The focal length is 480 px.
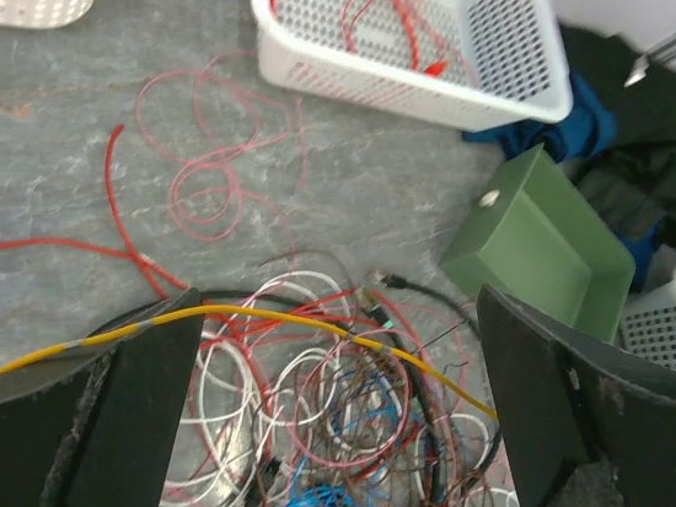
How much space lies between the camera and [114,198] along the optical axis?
1.198ft

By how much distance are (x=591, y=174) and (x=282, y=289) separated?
45.6 cm

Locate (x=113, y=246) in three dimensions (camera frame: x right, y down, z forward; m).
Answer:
(-0.166, -0.006, 0.356)

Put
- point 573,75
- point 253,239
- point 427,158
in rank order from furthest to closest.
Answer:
point 573,75 → point 427,158 → point 253,239

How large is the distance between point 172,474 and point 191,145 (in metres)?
0.255

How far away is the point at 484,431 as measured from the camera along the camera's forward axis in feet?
1.550

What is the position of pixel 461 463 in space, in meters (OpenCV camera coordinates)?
(0.115, 0.196, 0.450)

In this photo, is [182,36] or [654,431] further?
[182,36]

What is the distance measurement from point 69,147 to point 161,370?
309 millimetres

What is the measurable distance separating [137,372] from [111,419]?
1.3 cm

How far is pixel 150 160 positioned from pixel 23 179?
89 mm

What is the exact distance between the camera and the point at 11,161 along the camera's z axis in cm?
33.8

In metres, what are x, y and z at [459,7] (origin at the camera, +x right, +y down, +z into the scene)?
(0.157, -0.320, 0.612)

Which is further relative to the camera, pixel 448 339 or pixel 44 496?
pixel 448 339

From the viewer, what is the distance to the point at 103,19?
39.8 centimetres

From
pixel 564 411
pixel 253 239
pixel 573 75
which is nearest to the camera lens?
pixel 564 411

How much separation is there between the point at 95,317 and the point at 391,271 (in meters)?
0.261

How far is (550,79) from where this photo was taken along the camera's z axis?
0.510 m

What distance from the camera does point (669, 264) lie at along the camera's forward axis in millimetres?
658

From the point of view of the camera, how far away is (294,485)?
0.365m

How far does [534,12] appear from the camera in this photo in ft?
1.750

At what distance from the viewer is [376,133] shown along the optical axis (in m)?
0.511

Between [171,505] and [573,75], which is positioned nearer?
[171,505]
